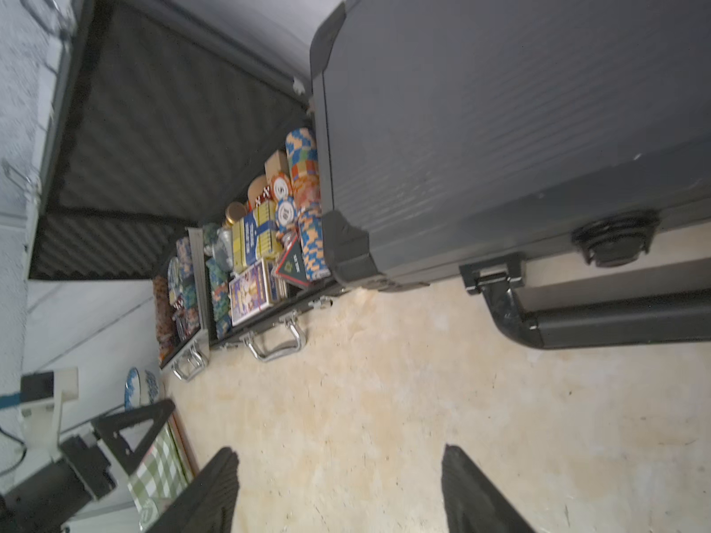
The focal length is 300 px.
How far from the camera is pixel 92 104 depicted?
0.267 m

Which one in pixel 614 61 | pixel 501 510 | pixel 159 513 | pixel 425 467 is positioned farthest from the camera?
pixel 159 513

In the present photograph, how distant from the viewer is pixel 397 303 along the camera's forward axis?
0.943 feet

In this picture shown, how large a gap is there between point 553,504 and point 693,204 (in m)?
0.182

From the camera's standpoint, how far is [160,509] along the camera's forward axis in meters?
0.467

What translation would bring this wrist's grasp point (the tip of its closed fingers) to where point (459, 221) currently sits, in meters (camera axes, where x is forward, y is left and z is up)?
(0.071, -0.059, 0.076)

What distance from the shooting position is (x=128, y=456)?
0.936ft

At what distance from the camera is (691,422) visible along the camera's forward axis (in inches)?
6.45

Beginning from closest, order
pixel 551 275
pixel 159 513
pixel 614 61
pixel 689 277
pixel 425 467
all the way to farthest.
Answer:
pixel 614 61 → pixel 689 277 → pixel 551 275 → pixel 425 467 → pixel 159 513

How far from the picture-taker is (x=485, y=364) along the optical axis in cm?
23.2

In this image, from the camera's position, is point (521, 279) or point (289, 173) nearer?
point (521, 279)

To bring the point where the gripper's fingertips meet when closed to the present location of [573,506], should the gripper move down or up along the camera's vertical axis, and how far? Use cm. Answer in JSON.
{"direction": "down", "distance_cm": 8.8}

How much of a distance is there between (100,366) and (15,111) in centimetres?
48.3

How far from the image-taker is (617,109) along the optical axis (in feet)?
0.430

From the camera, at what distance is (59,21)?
0.734 ft

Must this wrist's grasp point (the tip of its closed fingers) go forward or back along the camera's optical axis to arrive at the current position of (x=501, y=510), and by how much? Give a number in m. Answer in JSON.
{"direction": "back", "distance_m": 0.028}

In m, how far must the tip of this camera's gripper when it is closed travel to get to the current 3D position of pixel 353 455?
0.248

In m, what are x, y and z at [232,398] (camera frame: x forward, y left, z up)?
(0.471, 0.200, -0.200)

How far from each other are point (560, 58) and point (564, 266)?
0.389 feet

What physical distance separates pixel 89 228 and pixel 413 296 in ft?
1.600

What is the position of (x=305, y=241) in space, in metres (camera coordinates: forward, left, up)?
(0.305, 0.052, 0.023)

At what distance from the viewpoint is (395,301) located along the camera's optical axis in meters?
0.289

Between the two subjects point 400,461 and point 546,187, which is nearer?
point 546,187

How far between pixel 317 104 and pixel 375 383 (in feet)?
0.793

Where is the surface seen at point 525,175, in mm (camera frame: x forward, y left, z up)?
(148, -81, 40)

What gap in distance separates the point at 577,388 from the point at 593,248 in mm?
93

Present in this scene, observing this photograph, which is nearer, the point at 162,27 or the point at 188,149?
the point at 162,27
